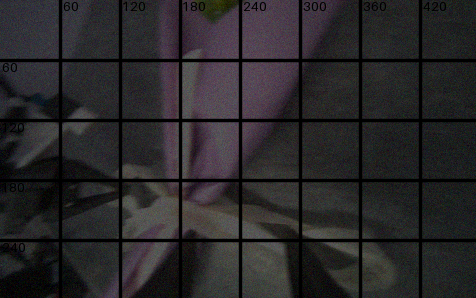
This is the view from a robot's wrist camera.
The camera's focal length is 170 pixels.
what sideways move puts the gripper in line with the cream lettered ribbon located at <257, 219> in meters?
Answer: right by 0.021 m
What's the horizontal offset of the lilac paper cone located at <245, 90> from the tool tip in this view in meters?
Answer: right by 0.006 m
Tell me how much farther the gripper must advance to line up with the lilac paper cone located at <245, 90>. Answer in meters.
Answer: 0.092 m
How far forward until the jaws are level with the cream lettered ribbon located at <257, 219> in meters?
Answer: 0.072 m
